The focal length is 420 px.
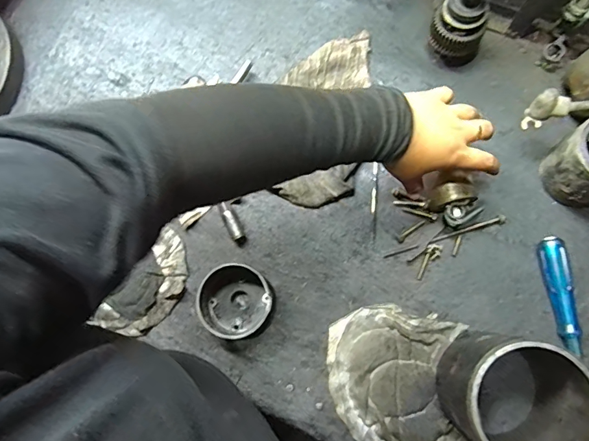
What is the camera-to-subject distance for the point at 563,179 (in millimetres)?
460

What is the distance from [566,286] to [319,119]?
343mm

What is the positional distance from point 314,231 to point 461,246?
17.3 centimetres

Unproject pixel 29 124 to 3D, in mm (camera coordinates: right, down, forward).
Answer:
(-124, -45, 197)

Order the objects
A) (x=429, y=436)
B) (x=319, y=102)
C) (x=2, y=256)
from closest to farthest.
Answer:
(x=2, y=256) < (x=319, y=102) < (x=429, y=436)

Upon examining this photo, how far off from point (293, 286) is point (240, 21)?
0.374 m

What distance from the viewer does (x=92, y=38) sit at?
1.943ft

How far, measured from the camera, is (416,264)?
19.25 inches

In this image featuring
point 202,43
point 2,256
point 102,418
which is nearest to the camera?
point 2,256

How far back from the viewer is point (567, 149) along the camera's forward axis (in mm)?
445

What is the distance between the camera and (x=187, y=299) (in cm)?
51.3

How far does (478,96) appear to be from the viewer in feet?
1.731

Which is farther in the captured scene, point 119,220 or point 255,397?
point 255,397

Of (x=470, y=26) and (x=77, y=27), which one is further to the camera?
(x=77, y=27)

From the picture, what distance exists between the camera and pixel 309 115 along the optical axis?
30.2 centimetres

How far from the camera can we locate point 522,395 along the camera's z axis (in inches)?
18.08

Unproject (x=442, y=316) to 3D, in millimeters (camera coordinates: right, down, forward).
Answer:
(168, 108, 475)

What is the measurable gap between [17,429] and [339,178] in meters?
0.397

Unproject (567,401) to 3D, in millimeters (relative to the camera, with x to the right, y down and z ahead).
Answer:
(255, 170, 393)

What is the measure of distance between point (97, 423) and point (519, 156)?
20.26 inches

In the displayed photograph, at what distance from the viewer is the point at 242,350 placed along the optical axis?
19.22 inches

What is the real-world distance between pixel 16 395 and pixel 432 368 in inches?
15.71

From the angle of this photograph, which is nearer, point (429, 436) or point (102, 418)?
point (102, 418)
